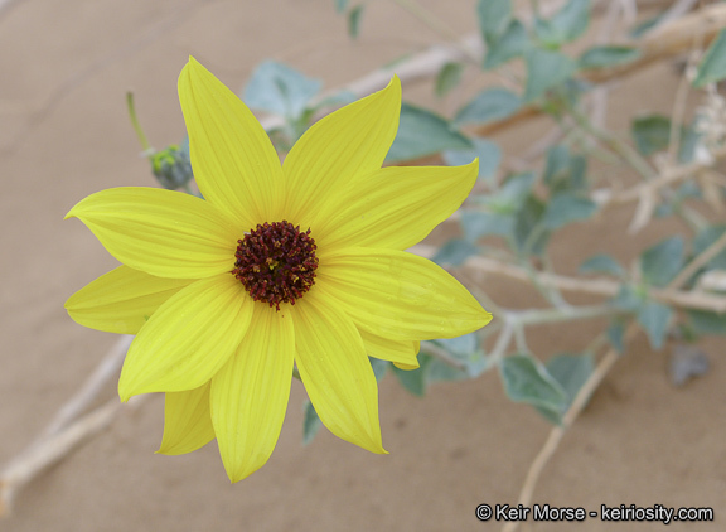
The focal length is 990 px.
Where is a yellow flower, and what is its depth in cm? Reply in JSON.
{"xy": [274, 274], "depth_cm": 18.5}
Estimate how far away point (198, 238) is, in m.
0.18
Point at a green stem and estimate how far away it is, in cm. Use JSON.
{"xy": [136, 122], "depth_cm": 19.8}
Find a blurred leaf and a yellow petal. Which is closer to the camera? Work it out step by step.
Blurred leaf: pixel (424, 135), depth: about 24.4 cm
Yellow petal: pixel (253, 392), depth: about 17.7 cm
Compare the depths: 17.7 < 24.4
Closer: yellow petal
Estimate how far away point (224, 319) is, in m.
0.18
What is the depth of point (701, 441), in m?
0.28
